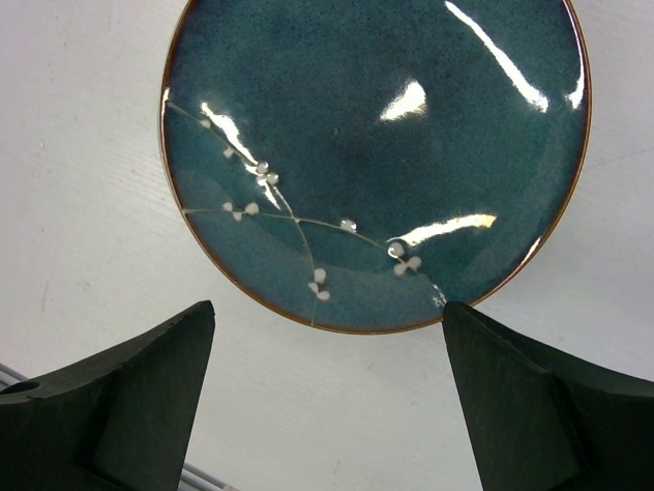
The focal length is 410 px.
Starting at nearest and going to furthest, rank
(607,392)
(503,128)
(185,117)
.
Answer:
(607,392), (503,128), (185,117)

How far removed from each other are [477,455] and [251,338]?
0.207 meters

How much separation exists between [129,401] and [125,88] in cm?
25.4

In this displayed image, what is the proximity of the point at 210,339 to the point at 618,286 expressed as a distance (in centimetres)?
22.9

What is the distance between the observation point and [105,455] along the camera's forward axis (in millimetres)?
78

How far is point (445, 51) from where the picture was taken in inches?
7.96

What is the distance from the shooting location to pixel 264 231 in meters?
0.241

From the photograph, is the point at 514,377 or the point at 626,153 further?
the point at 626,153

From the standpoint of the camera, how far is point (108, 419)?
7.9 centimetres

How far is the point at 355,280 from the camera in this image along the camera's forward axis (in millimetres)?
229

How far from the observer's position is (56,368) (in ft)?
1.147

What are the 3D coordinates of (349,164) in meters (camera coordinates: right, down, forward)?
(0.013, -0.046, 0.230)

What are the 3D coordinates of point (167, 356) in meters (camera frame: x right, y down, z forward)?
(-0.042, 0.029, 0.107)

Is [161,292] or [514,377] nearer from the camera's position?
[514,377]

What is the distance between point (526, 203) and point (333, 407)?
193mm

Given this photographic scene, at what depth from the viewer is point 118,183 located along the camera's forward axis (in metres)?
0.295

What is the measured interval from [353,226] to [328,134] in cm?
5.4

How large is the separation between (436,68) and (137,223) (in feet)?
0.747

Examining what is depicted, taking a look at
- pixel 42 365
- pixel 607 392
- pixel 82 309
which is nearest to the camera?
pixel 607 392

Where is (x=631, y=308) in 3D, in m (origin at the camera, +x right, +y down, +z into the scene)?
(0.178, 0.037, 0.233)

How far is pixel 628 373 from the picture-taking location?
0.794 ft

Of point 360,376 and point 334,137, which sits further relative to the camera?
point 360,376

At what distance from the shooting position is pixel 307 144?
0.766 feet
